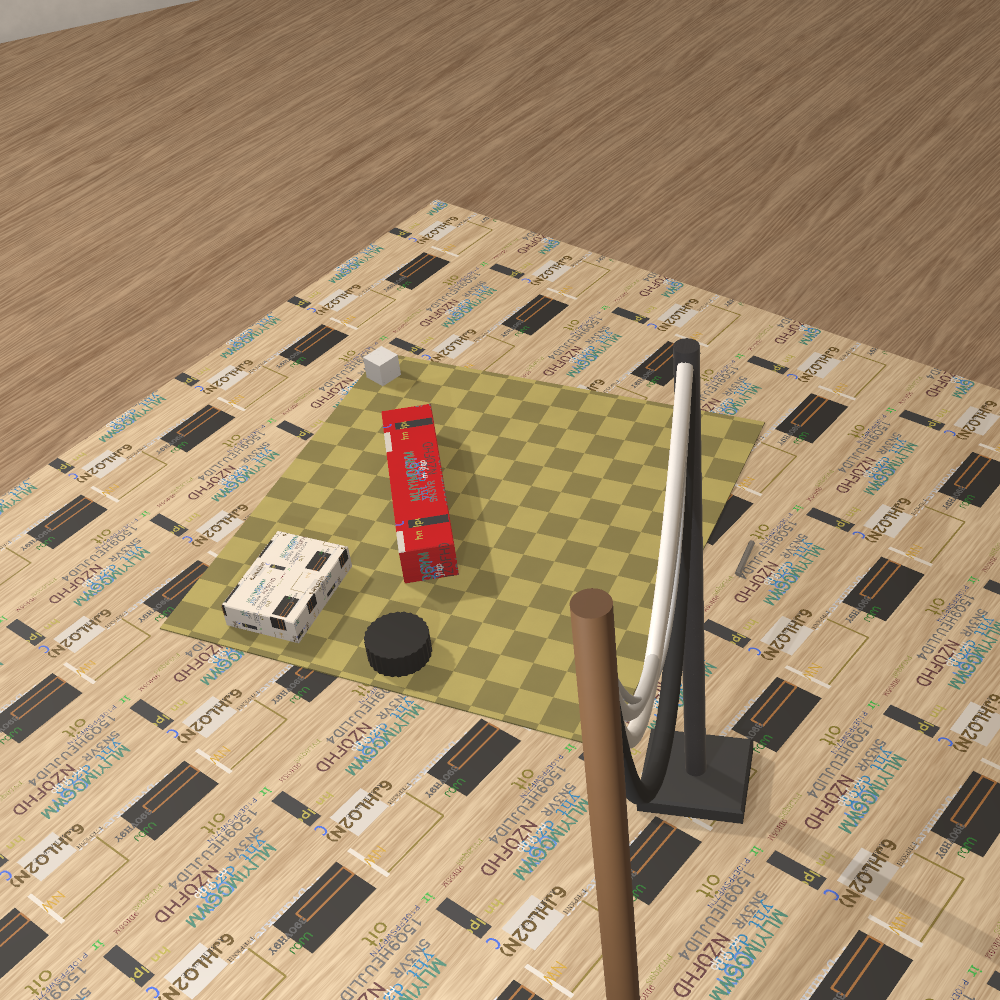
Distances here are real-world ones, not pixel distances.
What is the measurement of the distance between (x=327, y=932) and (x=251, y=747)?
18.3cm

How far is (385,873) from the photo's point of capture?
3.577 feet

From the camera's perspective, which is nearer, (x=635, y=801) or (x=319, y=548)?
(x=635, y=801)

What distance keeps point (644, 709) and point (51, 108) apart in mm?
3155

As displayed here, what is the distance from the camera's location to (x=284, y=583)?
128.8 centimetres

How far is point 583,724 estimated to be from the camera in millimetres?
680

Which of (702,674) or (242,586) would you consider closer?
(702,674)

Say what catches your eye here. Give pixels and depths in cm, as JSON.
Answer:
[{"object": "block", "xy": [382, 366], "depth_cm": 151.2}, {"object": "box", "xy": [287, 586], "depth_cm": 128.5}]

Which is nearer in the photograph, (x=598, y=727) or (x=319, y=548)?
(x=598, y=727)

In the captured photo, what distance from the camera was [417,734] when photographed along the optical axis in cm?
118.4

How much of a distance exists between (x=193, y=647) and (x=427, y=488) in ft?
0.778

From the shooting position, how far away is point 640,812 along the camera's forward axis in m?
1.109

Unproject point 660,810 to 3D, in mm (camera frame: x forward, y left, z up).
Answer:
(1102, -113, -218)

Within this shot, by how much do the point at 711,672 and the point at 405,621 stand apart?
243mm

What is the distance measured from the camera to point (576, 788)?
1.131m

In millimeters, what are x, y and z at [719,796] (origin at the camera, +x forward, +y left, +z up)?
(1095, -153, -207)

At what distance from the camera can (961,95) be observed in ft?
10.586

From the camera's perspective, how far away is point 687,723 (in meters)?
1.077
